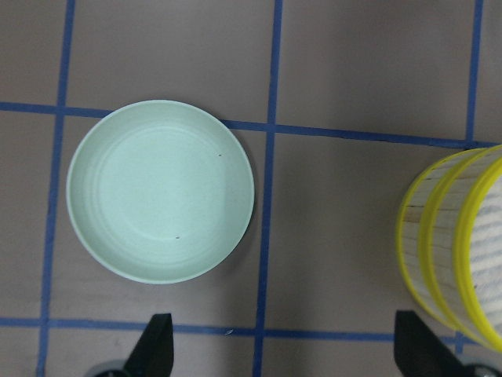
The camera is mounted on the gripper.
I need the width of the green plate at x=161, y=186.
roughly 20cm
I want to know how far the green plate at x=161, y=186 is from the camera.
roughly 42cm
